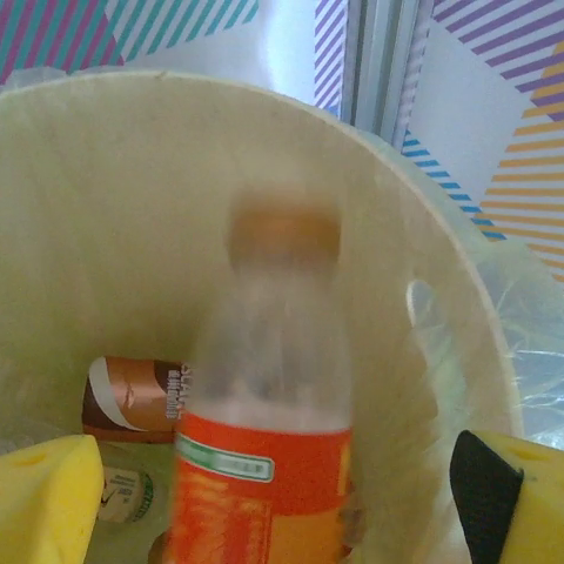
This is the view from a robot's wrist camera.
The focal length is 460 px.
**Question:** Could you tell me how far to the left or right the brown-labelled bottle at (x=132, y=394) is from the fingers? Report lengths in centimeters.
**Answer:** 9.4 cm to the left

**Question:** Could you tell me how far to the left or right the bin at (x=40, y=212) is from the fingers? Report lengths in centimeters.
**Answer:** 11.1 cm to the left

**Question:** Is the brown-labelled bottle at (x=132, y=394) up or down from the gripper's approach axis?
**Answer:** down

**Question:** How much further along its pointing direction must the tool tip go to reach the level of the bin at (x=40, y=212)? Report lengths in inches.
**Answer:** approx. 5.6 in

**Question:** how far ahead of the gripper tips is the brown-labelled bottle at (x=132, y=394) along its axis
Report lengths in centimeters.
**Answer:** approx. 17.4 cm

